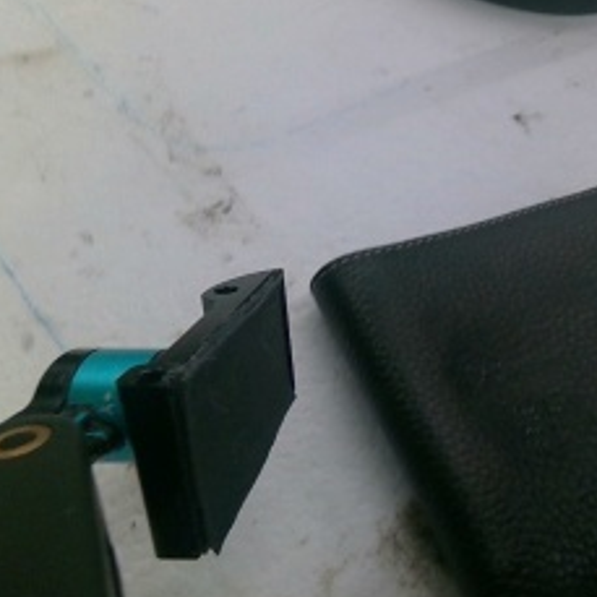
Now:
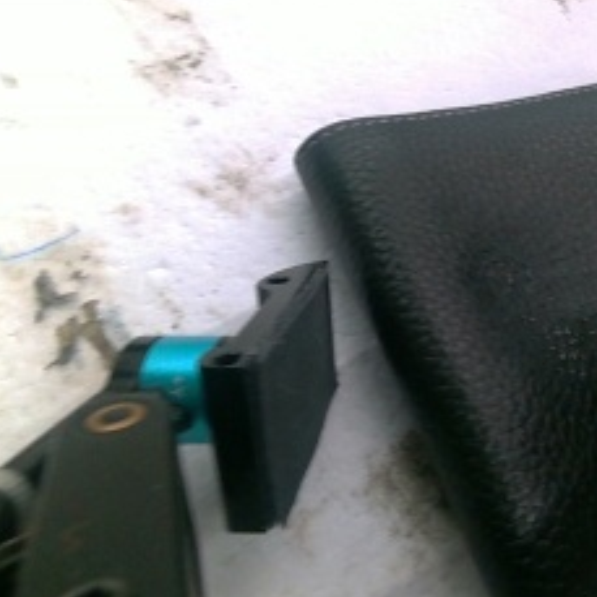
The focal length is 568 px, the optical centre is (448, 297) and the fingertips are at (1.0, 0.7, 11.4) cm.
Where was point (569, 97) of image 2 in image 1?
[527, 215]
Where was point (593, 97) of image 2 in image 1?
[546, 213]
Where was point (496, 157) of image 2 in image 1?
[469, 272]
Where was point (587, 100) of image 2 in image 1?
[542, 216]
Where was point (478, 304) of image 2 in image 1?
[459, 394]
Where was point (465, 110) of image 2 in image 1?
[443, 235]
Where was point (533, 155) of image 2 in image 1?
[498, 266]
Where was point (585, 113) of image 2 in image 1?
[540, 227]
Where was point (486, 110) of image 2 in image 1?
[460, 233]
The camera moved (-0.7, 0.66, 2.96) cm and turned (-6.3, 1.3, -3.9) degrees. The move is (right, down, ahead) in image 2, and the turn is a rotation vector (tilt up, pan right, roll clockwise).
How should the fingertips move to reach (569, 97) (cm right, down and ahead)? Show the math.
Same point in image 1: (527, 215)
Lens distortion: small
Corrected for the turn = (527, 215) rotated by (6.3, -1.3, 3.9) degrees = (523, 156)
Parallax in y = 156 − 97 = 59 px
Pixels from centre = 156 − 297 = -141 px
Depth = (focal length × move down − pixels from centre × move ahead) ÷ parallax = (568 × 0.66 − (-141) × 2.96) ÷ 59 = (374.88 − (-417.36)) ÷ 59 = 792.24 ÷ 59 = 13.4 cm
Right of the camera = (x − centre x) × depth ÷ focal length = (569 − 448) × 13.4 ÷ 568 = 2.9 cm
Down from the camera = (y − centre y) × depth ÷ focal length = (97 − 297) × 13.4 ÷ 568 = -4.7 cm
From the fingertips = (right, down, depth) − fingertips = (2.9, -4.7, 13.4) − (1.0, 0.7, 11.4) = (1.9, -5.4, 2.0) cm
Between the fingers? no
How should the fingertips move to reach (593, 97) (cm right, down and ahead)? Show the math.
Same point in image 1: (546, 213)
Lens distortion: small
Corrected for the turn = (546, 213) rotated by (6.3, -1.3, 3.9) degrees = (543, 155)
Parallax in y = 155 − 97 = 58 px
Pixels from centre = 155 − 297 = -142 px
Depth = (focal length × move down − pixels from centre × move ahead) ÷ parallax = (568 × 0.66 − (-142) × 2.96) ÷ 58 = (374.88 − (-420.32)) ÷ 58 = 795.2 ÷ 58 = 13.7 cm
Right of the camera = (x − centre x) × depth ÷ focal length = (593 − 448) × 13.7 ÷ 568 = 3.5 cm
Down from the camera = (y − centre y) × depth ÷ focal length = (97 − 297) × 13.7 ÷ 568 = -4.8 cm
From the fingertips = (right, down, depth) − fingertips = (3.5, -4.8, 13.7) − (1.0, 0.7, 11.4) = (2.5, -5.5, 2.3) cm
Between the fingers? no
